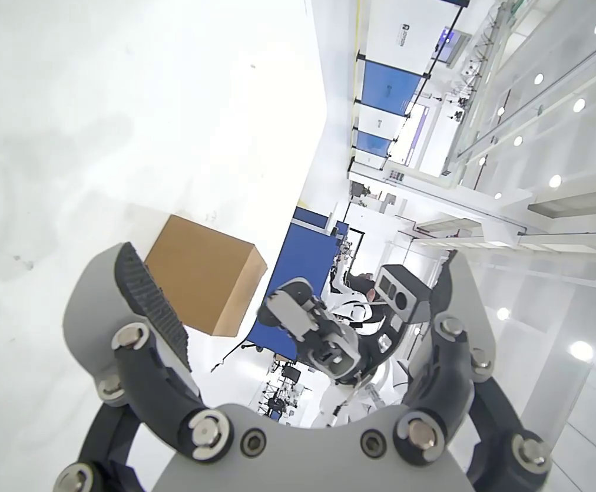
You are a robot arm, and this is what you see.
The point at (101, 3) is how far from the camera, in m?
0.130 meters

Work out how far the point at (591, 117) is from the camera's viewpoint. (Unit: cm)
378.7 centimeters

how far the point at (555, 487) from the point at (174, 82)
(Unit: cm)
591.1 centimeters

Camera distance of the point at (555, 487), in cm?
330.1 centimeters

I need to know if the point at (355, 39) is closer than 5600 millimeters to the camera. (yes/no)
yes

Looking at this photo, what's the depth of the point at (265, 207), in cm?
49.3 centimeters

